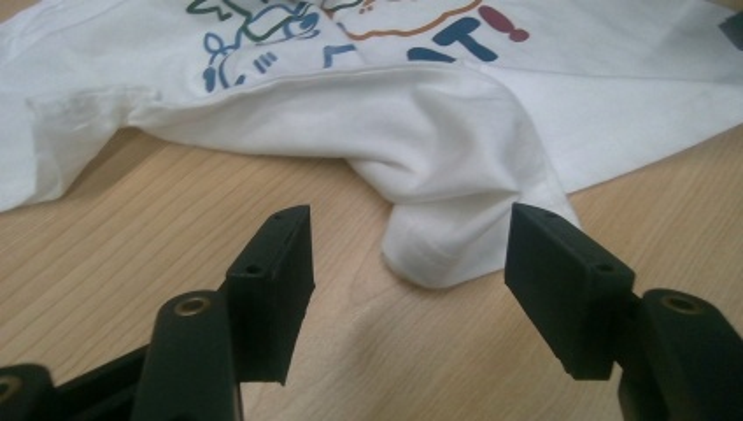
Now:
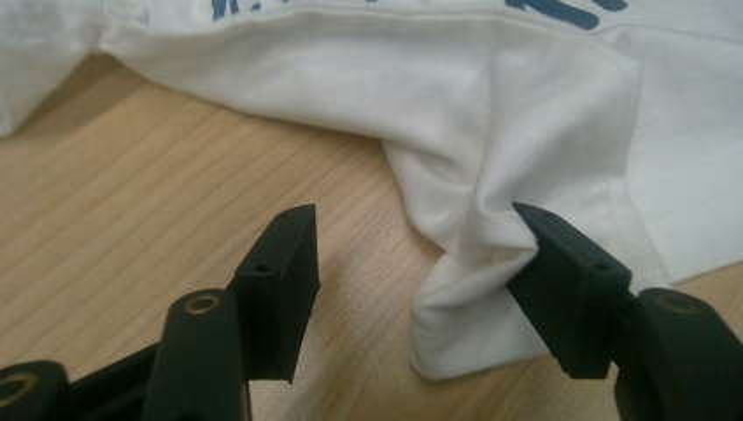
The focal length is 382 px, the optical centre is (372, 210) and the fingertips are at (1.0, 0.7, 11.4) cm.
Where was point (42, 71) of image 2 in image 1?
[86, 146]
